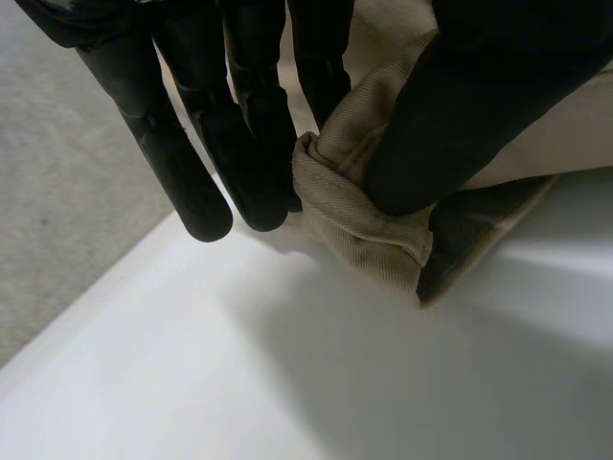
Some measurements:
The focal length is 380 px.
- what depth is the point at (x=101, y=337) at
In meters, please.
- 0.31 m
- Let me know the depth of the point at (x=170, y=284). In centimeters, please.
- 30 cm
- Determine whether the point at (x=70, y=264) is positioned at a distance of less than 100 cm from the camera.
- yes
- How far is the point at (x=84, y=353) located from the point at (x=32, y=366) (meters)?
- 0.13 m
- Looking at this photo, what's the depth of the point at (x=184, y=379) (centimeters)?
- 19 cm
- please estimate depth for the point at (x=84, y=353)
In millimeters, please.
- 308 mm
